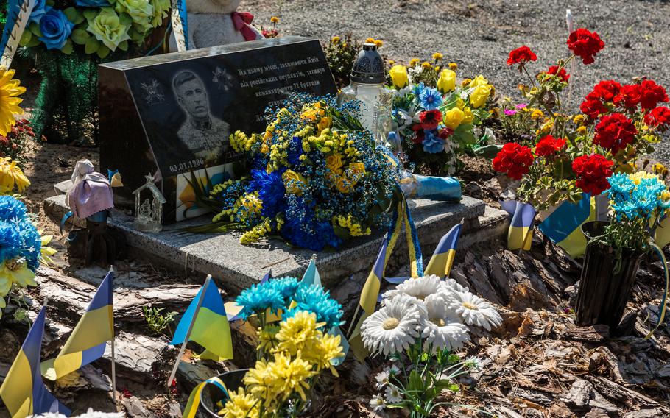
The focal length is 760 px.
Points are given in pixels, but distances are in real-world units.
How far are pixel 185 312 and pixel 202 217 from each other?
35.6 inches

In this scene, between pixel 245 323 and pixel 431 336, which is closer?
pixel 431 336

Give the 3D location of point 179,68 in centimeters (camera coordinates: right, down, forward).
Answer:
(-84, -76, 410)

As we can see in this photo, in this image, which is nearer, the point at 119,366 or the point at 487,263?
the point at 119,366

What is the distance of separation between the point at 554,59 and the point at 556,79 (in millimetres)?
5225

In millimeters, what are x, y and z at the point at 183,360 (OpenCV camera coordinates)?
(-662, 662, 3324)

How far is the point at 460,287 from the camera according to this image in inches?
122

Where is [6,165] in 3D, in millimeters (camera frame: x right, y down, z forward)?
(-1569, -209, 3627)

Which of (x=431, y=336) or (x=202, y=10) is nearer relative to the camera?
(x=431, y=336)

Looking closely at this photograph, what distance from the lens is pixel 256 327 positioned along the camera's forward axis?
336cm

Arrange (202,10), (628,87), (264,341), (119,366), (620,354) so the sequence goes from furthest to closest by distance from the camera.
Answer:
(202,10), (628,87), (620,354), (119,366), (264,341)

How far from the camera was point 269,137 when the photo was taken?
410 cm

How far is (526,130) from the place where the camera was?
6262mm

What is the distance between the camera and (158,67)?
4.01 m

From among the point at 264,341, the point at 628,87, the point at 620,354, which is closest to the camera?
the point at 264,341

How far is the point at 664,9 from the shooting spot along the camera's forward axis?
43.4 ft

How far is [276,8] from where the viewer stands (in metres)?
11.5

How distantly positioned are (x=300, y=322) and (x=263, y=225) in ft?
5.34

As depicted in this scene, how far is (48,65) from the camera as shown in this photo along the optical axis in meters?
5.46

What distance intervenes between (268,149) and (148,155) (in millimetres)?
624

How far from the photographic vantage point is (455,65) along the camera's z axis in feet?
20.9

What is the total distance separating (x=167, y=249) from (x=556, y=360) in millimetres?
1980

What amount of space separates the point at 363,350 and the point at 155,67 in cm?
184
